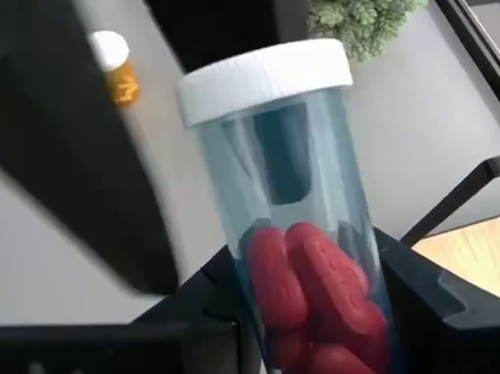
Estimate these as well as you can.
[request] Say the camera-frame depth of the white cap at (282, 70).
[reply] 6.1 centimeters
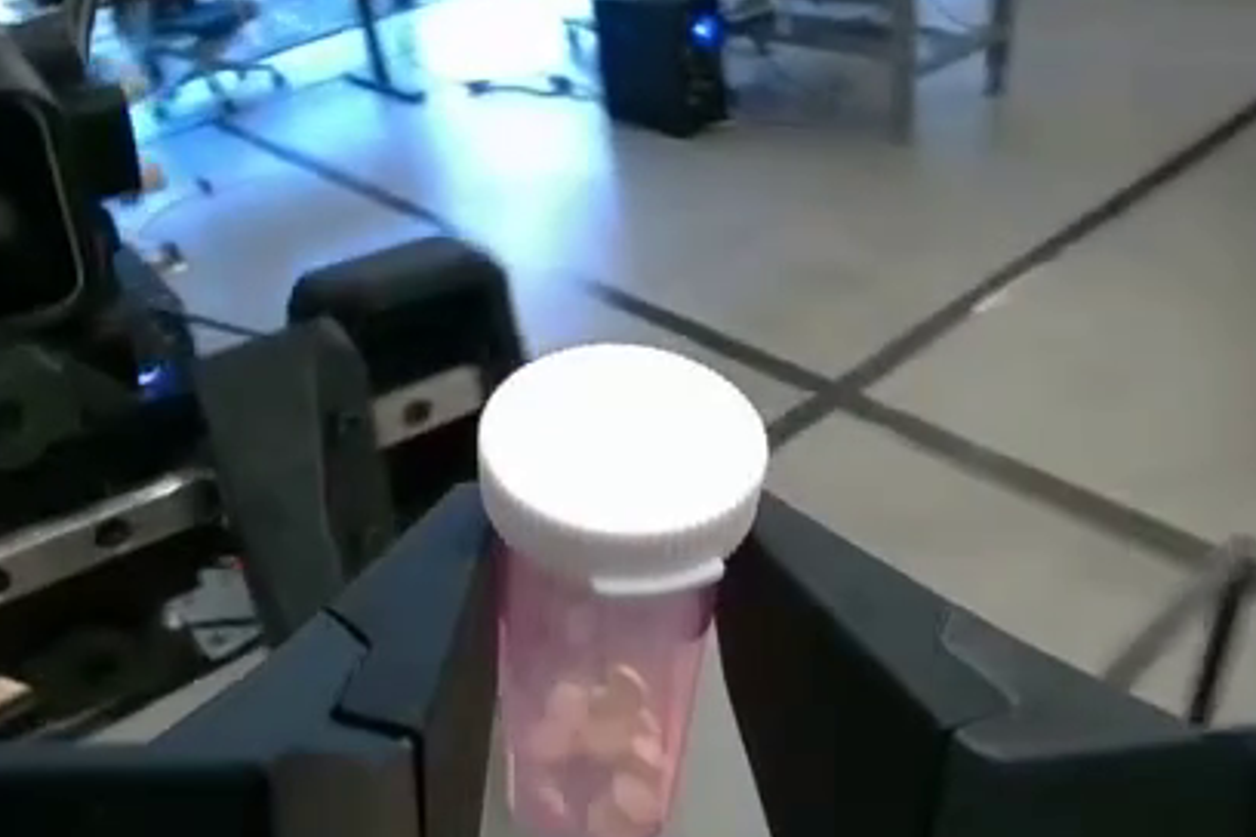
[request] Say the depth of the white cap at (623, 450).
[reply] 9.0 centimeters
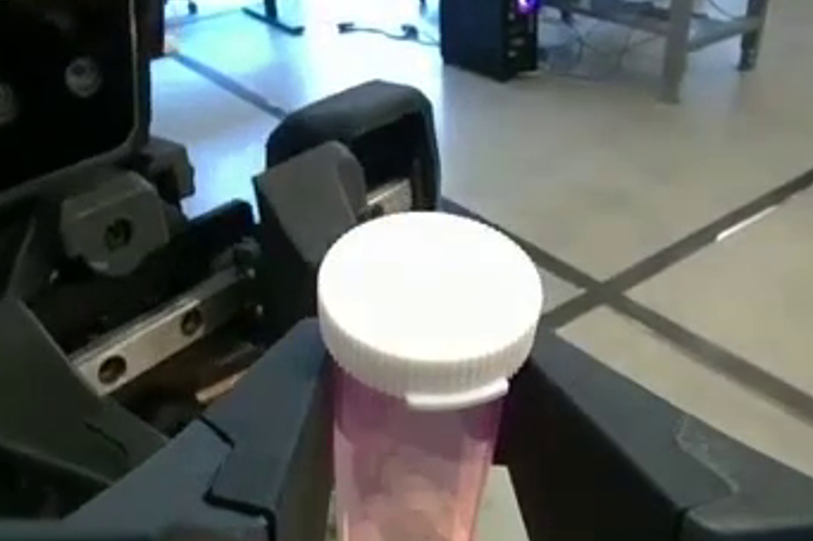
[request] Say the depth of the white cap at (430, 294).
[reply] 8.9 centimeters
